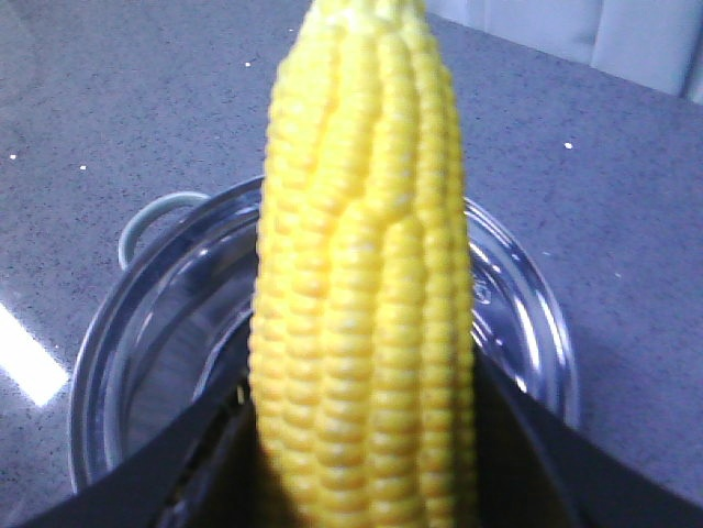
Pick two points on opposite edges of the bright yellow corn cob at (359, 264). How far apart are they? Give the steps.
Physical size ≈ 3.8 cm
Edge pixels: (259, 266), (468, 262)
Apparent size = √((468 - 259)² + (266 - 262)²) = 209 px
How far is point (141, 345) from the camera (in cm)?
29.3
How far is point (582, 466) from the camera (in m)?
0.070
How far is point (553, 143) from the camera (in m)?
0.481
